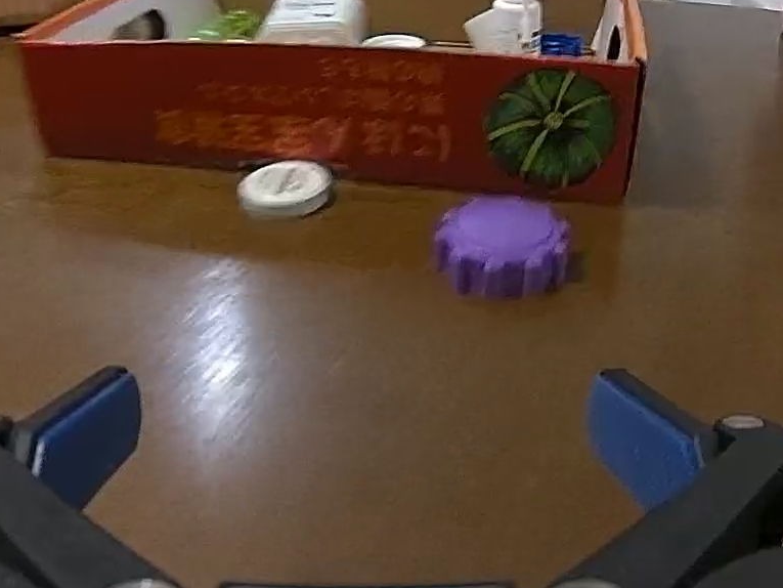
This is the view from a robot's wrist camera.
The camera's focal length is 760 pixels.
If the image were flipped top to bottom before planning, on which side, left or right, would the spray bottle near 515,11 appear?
right
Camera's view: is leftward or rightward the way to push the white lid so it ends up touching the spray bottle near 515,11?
rightward
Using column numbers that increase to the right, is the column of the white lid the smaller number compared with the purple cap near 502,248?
yes
